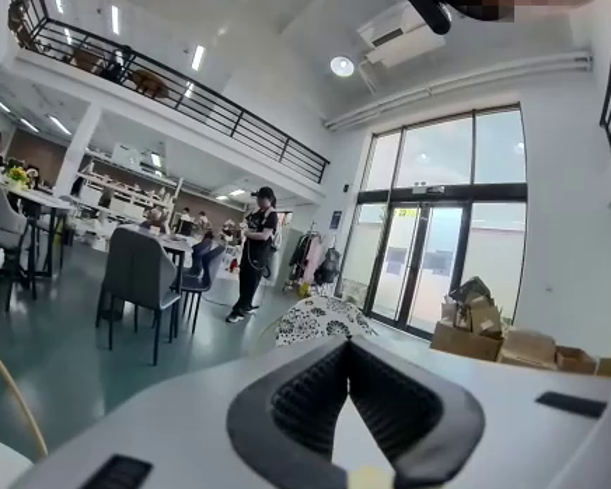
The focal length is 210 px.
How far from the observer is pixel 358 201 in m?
4.82

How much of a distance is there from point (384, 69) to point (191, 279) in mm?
5645

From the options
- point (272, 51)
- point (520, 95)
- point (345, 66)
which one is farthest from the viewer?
point (272, 51)

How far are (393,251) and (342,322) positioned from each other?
11.216 ft

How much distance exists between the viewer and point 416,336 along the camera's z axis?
10.272 feet

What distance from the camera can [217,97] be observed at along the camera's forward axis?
376.9 cm

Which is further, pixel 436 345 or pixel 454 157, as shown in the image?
pixel 454 157

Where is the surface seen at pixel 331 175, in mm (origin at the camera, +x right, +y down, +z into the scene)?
(667, -1850, 5476)

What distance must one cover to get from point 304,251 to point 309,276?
0.56 metres

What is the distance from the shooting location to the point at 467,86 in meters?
2.64

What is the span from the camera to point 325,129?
218.99 inches

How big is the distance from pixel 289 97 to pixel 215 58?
210.2 cm

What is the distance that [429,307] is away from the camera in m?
3.11

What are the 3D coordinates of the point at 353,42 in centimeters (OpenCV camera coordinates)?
(90.5, -454.3, 352.2)

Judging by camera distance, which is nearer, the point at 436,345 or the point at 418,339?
the point at 436,345

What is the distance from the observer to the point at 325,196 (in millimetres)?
5466

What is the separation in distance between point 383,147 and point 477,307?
4.12 m

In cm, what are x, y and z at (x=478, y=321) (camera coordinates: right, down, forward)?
(192.7, 92.0, 185.8)

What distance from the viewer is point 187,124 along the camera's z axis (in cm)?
343.4

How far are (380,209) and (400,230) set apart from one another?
70.7cm

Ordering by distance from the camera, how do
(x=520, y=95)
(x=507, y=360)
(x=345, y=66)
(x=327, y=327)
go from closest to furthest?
(x=327, y=327) → (x=507, y=360) → (x=520, y=95) → (x=345, y=66)

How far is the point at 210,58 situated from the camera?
3983mm

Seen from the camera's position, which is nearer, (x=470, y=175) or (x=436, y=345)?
(x=436, y=345)
